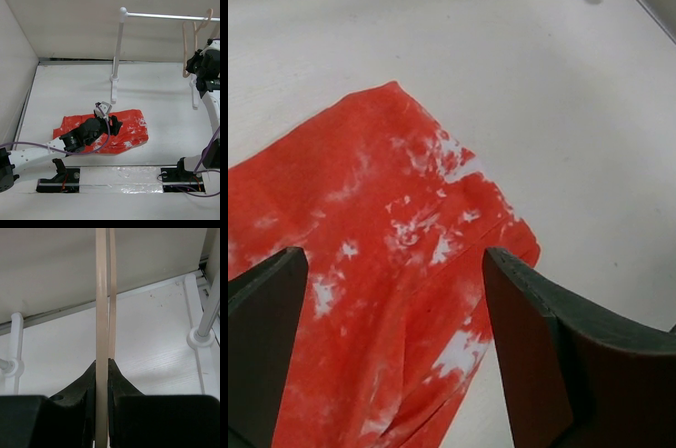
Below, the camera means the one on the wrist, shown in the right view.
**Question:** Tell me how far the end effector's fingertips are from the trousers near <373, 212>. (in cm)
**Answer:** 16.3 cm.

